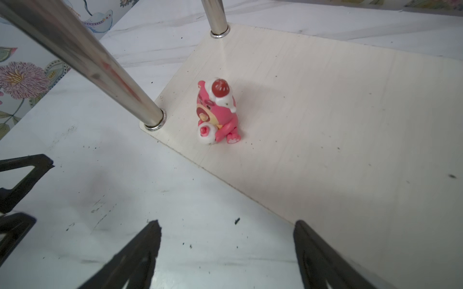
**If the arm is centered on the chrome leg at (44, 18) and needs to be centered on the pink toy at (216, 104), does it move right or left in the camera view?**
right

**Which side of the pink toy at (216, 104), left or right from the camera's view, is farther from the chrome leg at (44, 18) for a hand to reach in?**
right

